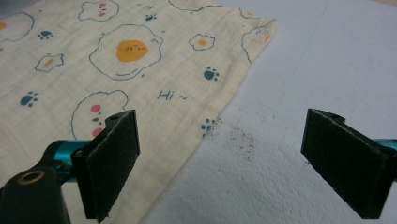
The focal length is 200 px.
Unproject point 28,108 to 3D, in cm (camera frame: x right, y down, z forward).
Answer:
(-14.3, -0.3, 17.0)

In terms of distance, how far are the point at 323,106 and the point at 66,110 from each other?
21.6 cm

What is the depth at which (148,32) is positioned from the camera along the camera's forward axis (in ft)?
0.767

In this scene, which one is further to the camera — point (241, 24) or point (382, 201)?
point (241, 24)

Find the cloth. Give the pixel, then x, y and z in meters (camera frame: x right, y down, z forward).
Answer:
(116, 60), at (-0.082, -0.052, 0.205)

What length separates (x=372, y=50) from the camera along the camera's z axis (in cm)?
21.4

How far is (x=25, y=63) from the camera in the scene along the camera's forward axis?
0.204 metres

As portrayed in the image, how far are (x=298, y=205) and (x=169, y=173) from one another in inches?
3.32

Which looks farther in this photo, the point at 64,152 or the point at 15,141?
the point at 15,141

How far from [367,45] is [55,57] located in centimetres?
33.1

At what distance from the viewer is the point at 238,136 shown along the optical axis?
0.508 feet

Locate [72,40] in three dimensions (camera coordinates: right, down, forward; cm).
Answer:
(-14.0, -7.9, 22.5)

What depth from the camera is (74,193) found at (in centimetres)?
12.4

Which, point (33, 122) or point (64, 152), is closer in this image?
point (64, 152)

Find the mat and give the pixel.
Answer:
[161,74]

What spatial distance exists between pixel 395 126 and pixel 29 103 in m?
0.301

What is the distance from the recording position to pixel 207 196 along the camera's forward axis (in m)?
0.129

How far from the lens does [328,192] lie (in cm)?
13.0

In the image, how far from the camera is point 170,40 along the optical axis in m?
0.224
